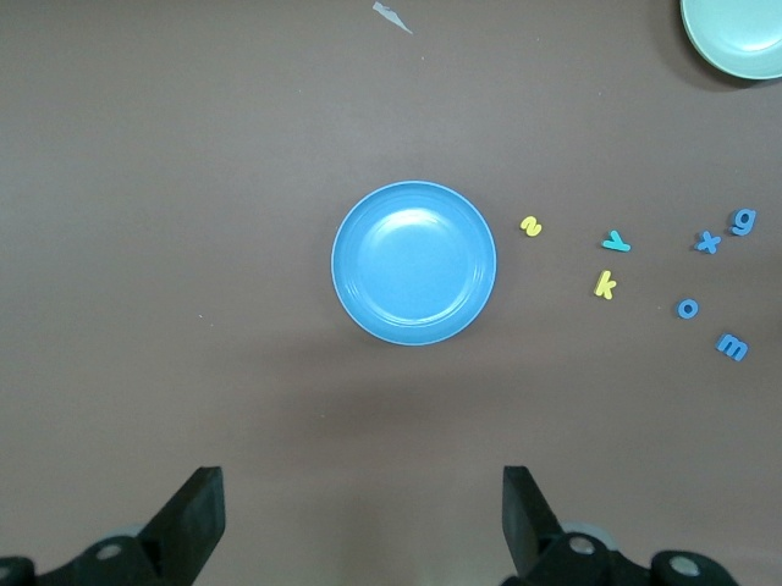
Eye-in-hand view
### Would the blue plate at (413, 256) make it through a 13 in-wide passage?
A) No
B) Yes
B

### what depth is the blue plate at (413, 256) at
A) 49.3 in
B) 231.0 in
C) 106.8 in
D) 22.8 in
D

